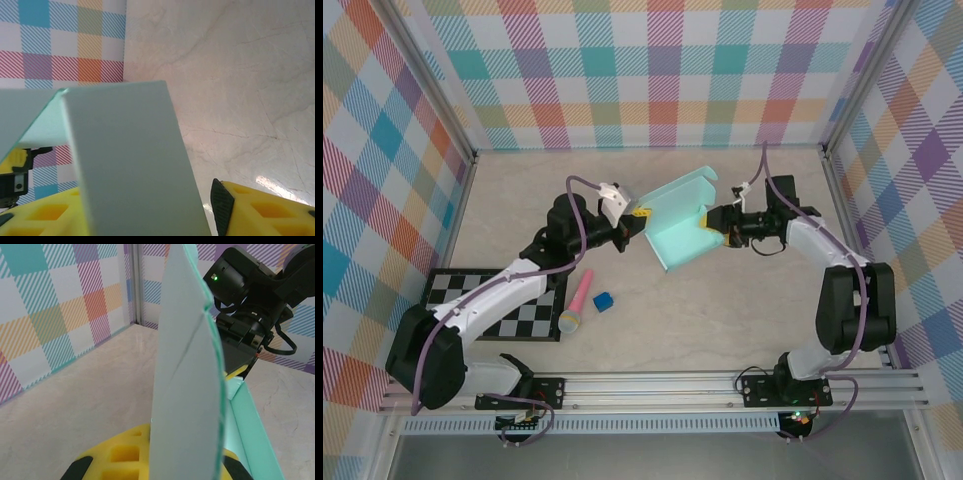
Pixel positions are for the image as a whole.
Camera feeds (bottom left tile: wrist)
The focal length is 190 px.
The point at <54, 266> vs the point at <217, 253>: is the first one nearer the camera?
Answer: Yep.
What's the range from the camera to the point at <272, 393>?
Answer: Roughly 19.0 inches.
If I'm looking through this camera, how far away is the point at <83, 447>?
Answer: Roughly 14.5 inches.
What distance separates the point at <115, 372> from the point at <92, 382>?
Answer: Roughly 2.7 inches.
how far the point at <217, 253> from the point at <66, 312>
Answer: Roughly 19.1 inches.
